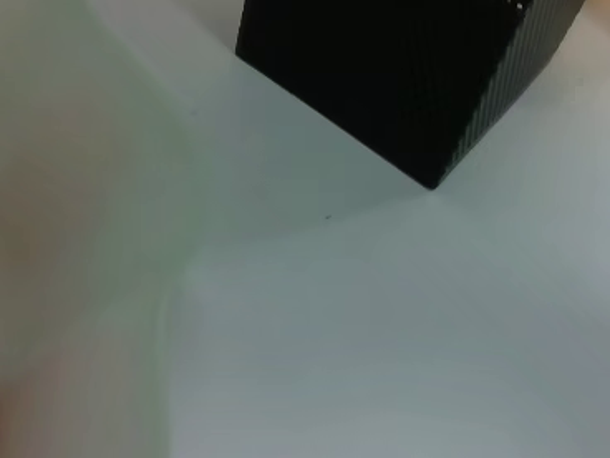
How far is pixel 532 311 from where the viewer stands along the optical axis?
26.2 cm

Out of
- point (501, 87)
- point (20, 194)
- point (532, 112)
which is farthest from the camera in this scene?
point (532, 112)

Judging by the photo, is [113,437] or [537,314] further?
[537,314]

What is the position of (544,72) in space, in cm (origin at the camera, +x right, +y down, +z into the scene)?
(7.3, -4.8, 30.9)

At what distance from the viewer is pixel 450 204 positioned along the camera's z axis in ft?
0.903

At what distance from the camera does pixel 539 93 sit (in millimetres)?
304

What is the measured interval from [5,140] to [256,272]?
6.8cm

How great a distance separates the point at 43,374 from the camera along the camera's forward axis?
0.196 metres

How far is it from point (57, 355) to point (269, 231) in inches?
3.08

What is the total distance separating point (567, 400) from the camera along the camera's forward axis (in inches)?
9.81

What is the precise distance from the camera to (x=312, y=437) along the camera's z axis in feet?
0.761

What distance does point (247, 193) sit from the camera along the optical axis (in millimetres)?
265

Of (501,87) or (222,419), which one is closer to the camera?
(222,419)

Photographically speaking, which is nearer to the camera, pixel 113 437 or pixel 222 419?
pixel 113 437

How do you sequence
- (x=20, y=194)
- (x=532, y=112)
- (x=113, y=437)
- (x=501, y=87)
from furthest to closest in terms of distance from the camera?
(x=532, y=112), (x=501, y=87), (x=20, y=194), (x=113, y=437)

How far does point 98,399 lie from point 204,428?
53 mm

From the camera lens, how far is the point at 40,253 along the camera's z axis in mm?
222

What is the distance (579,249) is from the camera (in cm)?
27.5

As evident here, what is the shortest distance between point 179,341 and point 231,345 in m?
0.012

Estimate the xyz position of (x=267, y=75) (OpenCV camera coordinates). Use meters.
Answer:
(-0.011, -0.044, 0.287)

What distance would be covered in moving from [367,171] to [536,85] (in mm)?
66

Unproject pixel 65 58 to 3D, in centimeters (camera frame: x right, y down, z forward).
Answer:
(-5.2, -3.7, 21.6)

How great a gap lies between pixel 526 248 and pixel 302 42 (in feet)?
0.267
